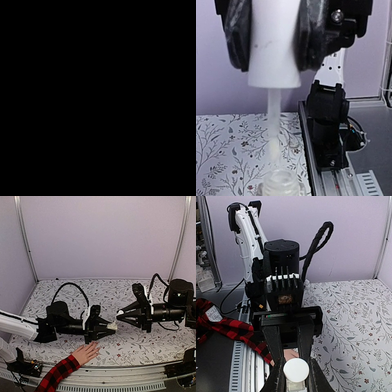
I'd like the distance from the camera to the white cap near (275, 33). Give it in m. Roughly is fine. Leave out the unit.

0.06

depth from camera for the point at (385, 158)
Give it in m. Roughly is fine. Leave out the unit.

0.46

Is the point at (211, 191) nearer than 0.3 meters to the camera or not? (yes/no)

no

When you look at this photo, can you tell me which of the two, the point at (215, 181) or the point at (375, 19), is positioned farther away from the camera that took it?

point at (375, 19)

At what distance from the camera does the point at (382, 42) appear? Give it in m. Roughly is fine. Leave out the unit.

0.65

